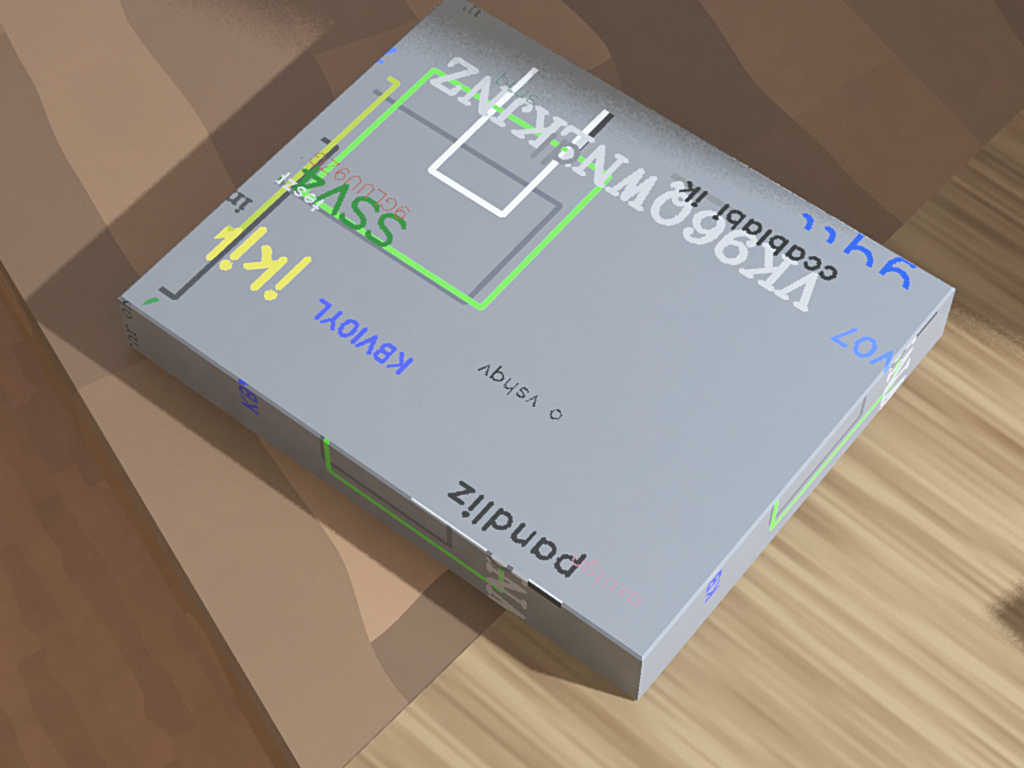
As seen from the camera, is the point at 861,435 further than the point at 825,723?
Yes

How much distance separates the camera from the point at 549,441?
24.18 inches

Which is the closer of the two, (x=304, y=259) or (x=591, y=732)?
(x=591, y=732)

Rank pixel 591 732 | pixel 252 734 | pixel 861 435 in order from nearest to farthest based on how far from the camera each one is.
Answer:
1. pixel 591 732
2. pixel 861 435
3. pixel 252 734

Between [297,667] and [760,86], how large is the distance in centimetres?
24.4

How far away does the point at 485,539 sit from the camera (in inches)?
23.51

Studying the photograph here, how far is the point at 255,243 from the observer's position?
2.134 ft

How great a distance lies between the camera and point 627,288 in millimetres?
643

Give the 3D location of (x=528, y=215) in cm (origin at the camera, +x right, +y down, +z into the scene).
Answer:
(0.5, -4.9, 65.7)

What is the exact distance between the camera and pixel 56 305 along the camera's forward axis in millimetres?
668

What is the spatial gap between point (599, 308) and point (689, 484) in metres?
0.062

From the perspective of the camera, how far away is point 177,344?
63.5cm

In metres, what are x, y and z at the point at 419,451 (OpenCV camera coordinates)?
(-0.025, 0.018, 0.612)

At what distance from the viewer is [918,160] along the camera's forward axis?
0.701m

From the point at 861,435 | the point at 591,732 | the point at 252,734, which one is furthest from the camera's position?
the point at 252,734

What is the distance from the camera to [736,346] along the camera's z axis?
0.632m

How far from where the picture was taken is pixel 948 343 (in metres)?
0.663

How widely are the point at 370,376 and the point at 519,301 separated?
0.158ft

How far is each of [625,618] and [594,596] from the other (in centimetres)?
1.0

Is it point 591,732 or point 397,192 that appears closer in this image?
point 591,732

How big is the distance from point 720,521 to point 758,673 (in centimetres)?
4.2

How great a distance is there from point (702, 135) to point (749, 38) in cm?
4.4

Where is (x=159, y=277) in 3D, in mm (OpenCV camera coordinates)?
(-99, -30, 643)
